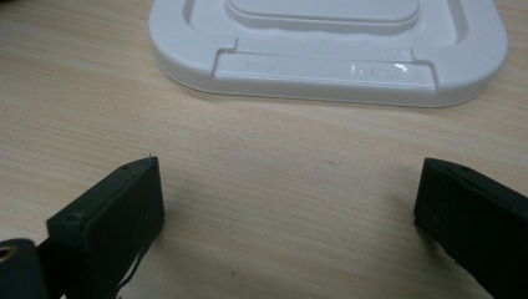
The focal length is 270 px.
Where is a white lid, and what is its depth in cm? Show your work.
Location: (402, 52)
Edges: (155, 53), (506, 53)
Span in pixels = 506 - 155 = 351 px
Actual span ~ 15.6 cm
Depth = focal length * actual span / span in pixels = 270 * 15.6 / 351 = 12.0 cm
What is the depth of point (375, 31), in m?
0.13
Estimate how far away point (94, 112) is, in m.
0.12
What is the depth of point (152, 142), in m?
0.11
